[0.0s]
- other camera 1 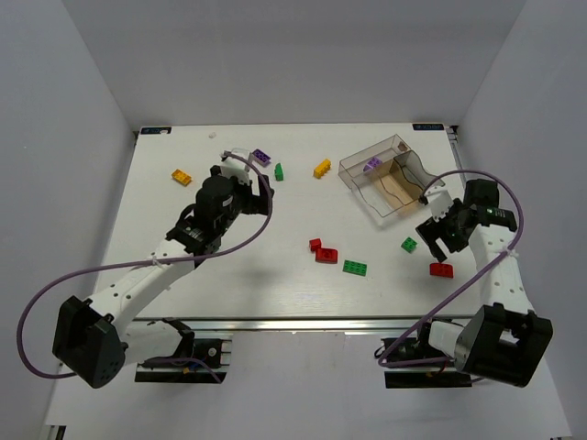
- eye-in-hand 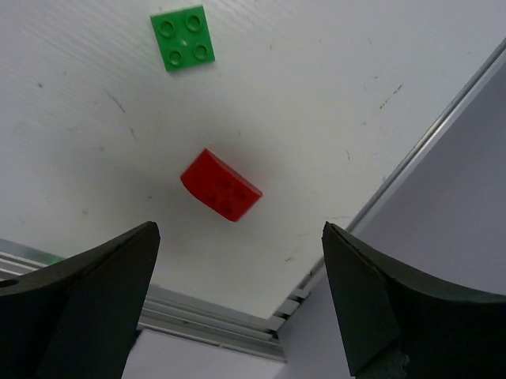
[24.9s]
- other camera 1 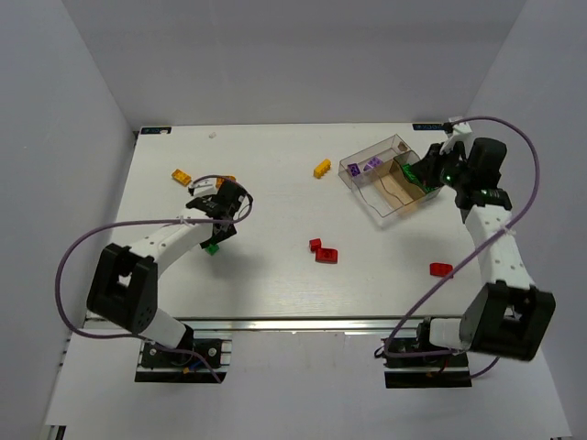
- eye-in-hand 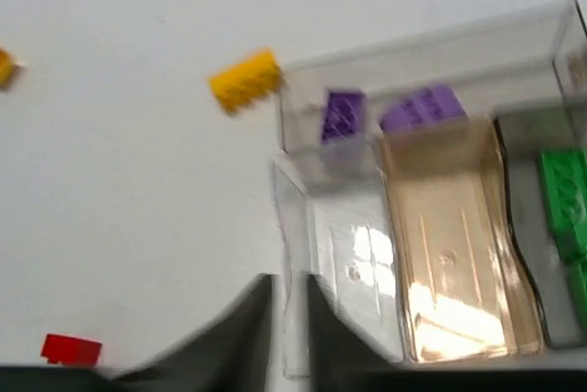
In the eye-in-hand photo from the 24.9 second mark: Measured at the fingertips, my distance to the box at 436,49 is 357mm.
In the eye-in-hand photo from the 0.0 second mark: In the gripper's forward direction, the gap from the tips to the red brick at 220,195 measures 69mm.
